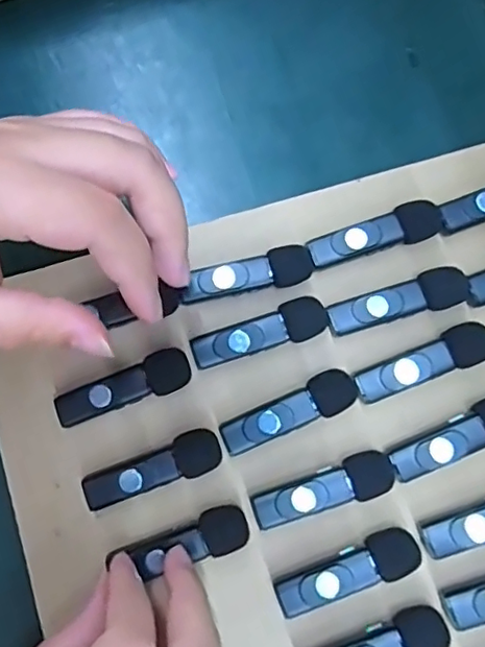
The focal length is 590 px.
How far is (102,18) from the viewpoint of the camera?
29.8 centimetres

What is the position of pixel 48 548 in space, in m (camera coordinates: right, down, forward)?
(-0.091, 0.103, 0.288)

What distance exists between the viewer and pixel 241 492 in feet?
0.965

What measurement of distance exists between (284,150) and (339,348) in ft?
0.336

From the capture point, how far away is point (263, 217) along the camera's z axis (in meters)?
0.294

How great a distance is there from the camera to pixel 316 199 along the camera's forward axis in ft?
0.968

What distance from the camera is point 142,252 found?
187mm

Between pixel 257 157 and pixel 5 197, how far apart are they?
0.536 ft

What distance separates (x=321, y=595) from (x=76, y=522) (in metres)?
0.113

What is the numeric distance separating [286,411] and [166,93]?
0.171 metres

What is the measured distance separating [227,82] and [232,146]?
0.115 ft

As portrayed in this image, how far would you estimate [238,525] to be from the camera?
11.23 inches

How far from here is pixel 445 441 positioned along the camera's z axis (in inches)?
11.18

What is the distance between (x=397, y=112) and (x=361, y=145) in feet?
0.087

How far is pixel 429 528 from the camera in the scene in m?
0.293

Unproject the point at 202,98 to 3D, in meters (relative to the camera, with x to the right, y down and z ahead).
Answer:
(-0.021, -0.118, 0.297)

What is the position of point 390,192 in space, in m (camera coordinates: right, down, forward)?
(0.072, -0.065, 0.294)

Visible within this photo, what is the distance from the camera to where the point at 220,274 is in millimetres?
281
